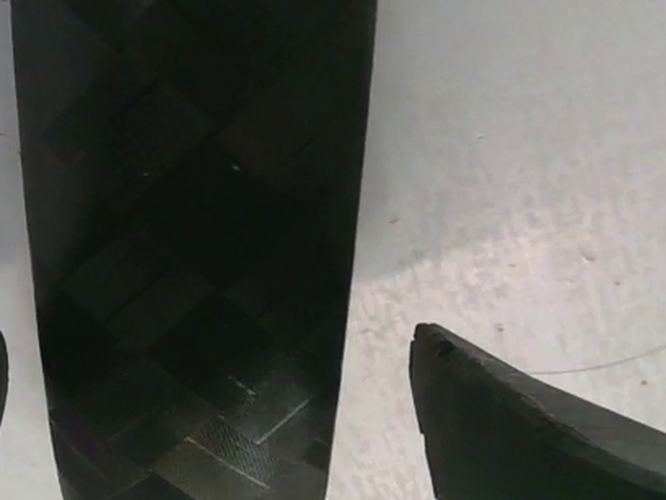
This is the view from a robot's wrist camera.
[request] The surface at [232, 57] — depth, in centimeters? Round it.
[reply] 11 cm
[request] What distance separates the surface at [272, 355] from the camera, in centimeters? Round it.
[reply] 13 cm
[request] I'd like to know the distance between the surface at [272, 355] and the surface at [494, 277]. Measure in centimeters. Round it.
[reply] 7 cm
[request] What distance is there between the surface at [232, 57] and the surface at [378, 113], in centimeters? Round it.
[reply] 5 cm
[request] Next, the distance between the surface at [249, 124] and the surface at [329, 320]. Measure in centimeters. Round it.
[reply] 4 cm
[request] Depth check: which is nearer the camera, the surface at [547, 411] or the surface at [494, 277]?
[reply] The surface at [547, 411]
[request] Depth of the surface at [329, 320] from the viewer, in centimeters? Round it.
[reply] 14 cm
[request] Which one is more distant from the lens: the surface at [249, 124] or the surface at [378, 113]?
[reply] The surface at [378, 113]
